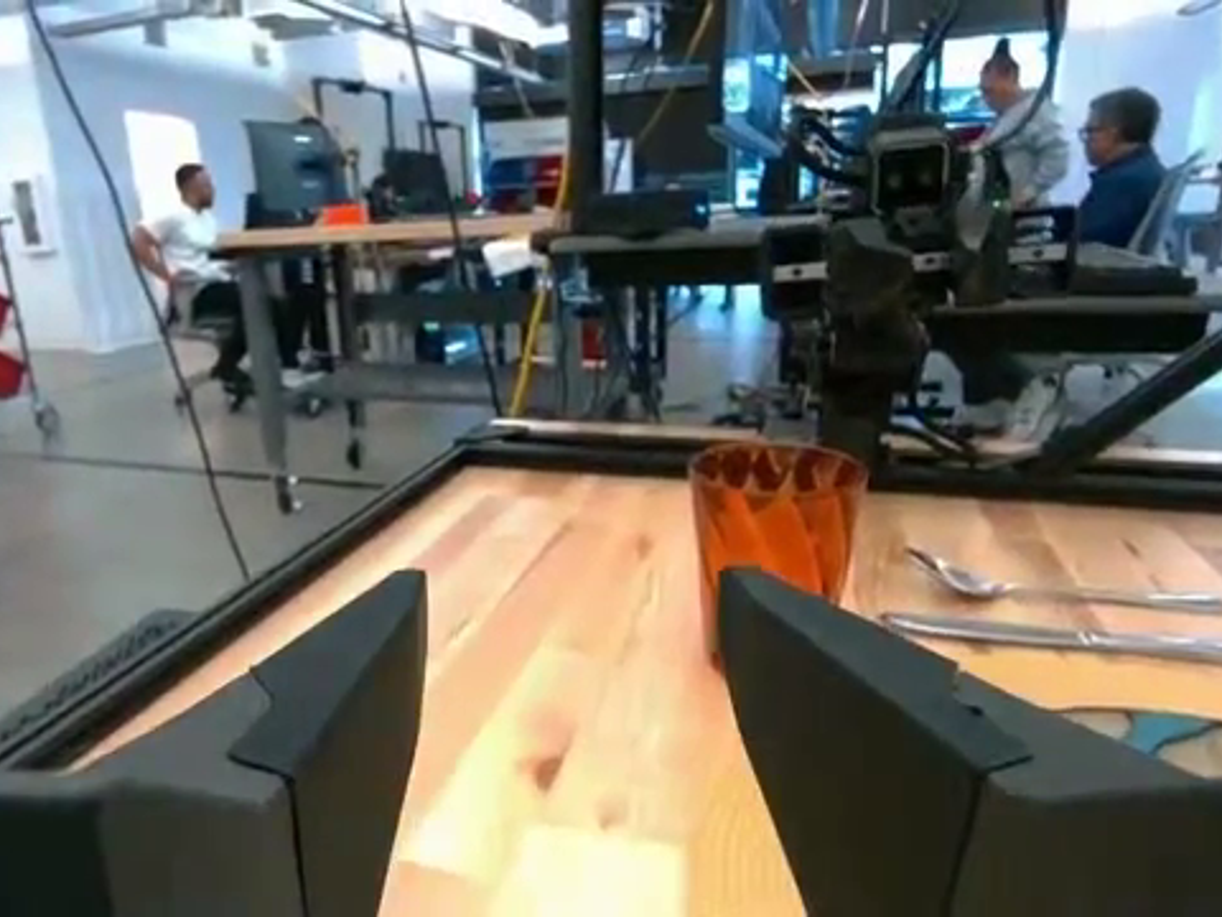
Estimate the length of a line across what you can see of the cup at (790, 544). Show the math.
True size: about 7.5 cm
Endpoints: (701, 552), (851, 540)
Apparent size = sqrt((851 - 701)^2 + (552 - 540)^2) = 150 px
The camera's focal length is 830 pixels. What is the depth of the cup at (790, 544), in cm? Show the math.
Distance from the camera = focal length * true size / apparent size = 830 * 7.5 / 150 = 41.5 cm
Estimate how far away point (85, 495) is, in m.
3.33
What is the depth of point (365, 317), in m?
3.44
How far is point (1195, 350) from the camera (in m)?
0.61
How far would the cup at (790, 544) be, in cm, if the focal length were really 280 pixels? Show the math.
Distance from the camera = focal length * true size / apparent size = 280 * 7.5 / 150 = 14.0 cm
